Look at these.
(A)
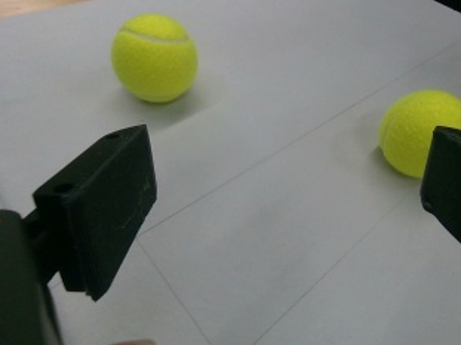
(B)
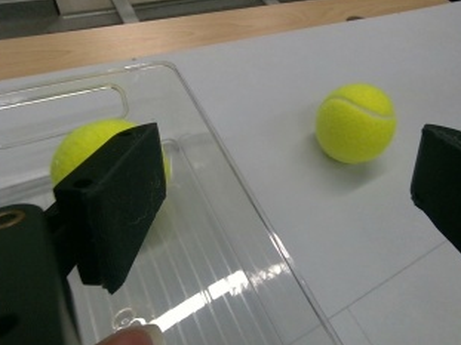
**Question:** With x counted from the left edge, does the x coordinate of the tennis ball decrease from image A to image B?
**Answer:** No.

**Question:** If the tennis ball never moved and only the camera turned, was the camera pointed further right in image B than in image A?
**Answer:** No.

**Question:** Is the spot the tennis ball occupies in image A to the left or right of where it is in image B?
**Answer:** Left.

